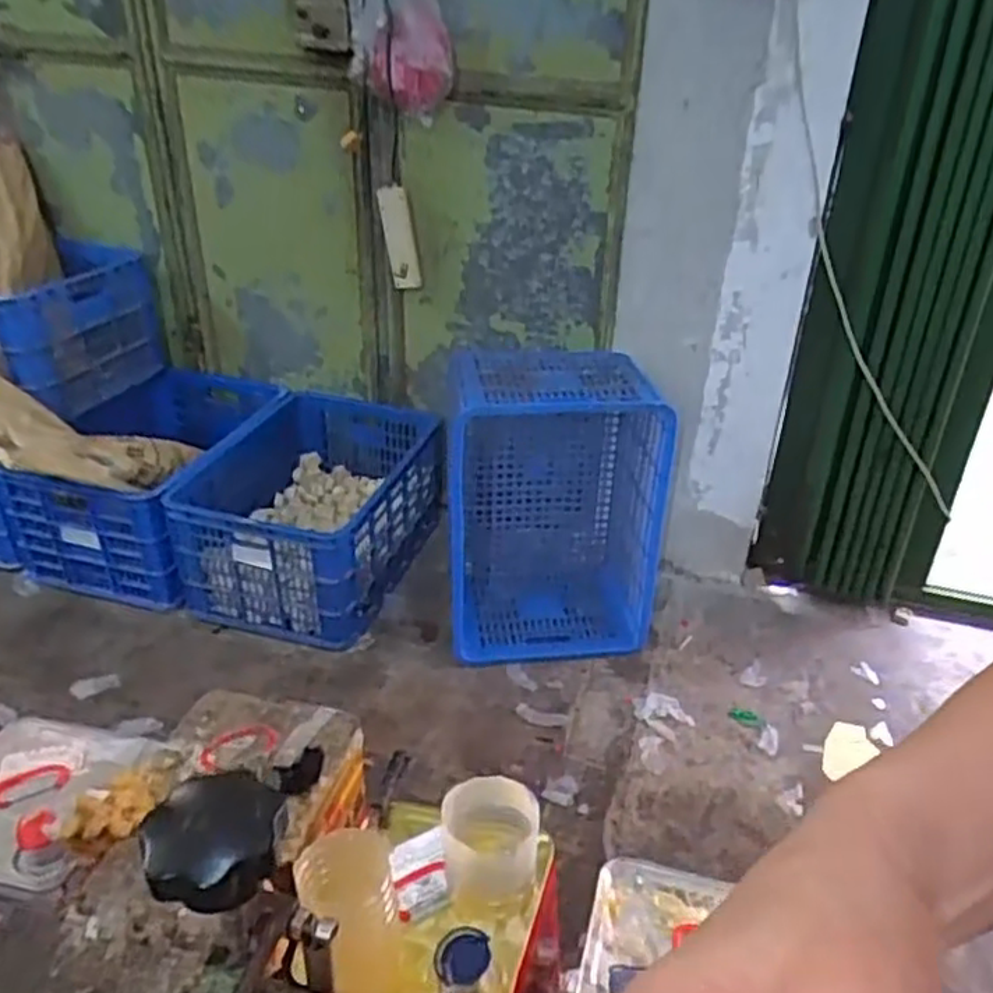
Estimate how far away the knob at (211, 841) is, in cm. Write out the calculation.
Endpoints: (137, 836), (278, 836)
True size ≈ 4.3 cm
Apparent size = 278 - 137 = 141 px
Focal length ≈ 830 px
Distance from the camera = focal length * true size / apparent size = 830 * 4.3 / 141 = 25.3 cm
